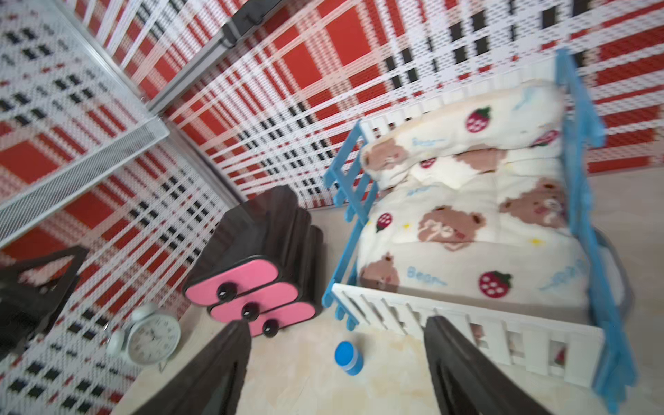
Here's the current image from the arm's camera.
Query: From the camera, how far is the blue can? A rough figure will do.
Result: Approximately 33 cm
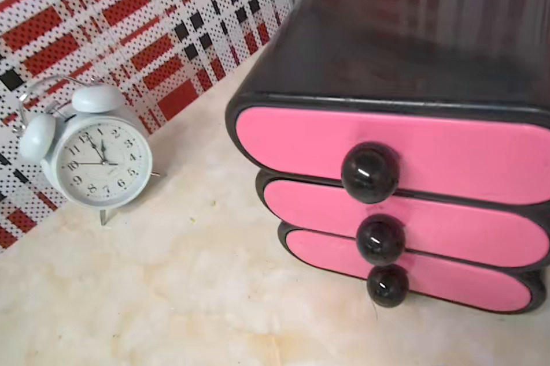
Query: From the camera, how far is the alarm clock? A rough figure will do.
Result: Approximately 43 cm
